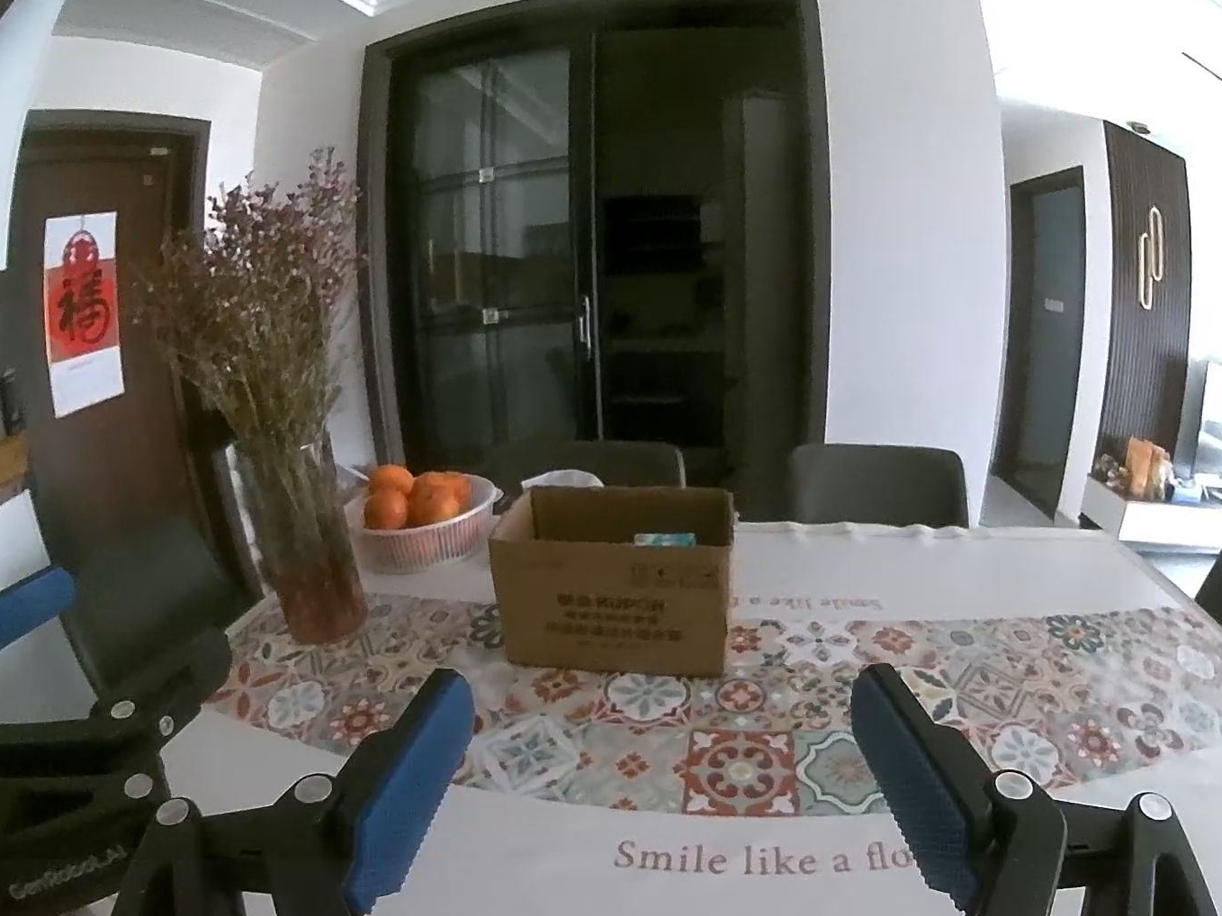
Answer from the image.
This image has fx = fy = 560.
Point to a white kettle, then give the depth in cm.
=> I can't tell, because I don't see any white kettle.
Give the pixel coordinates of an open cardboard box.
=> <615, 596>
